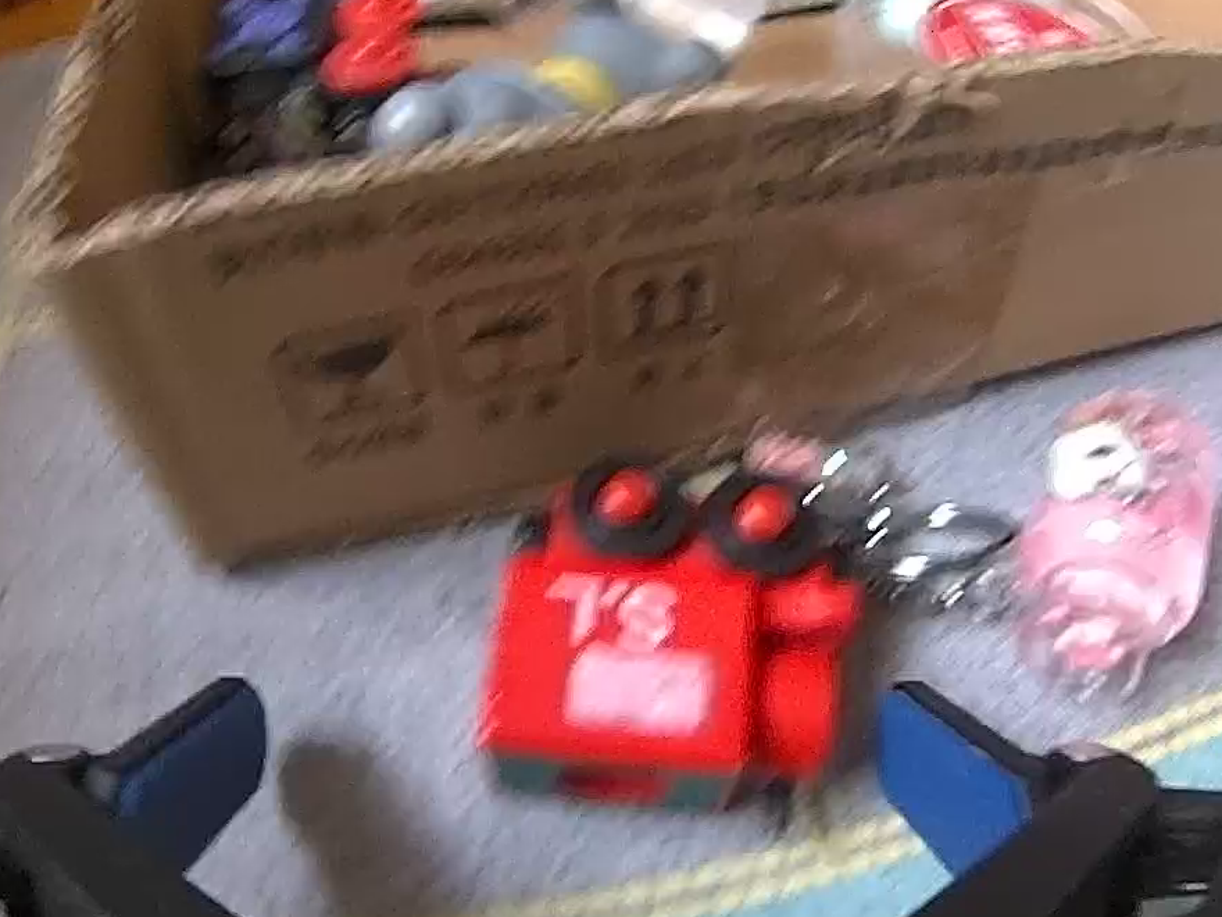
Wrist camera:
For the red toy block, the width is 4.8 centimeters.
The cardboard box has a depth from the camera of 14.3 centimeters.
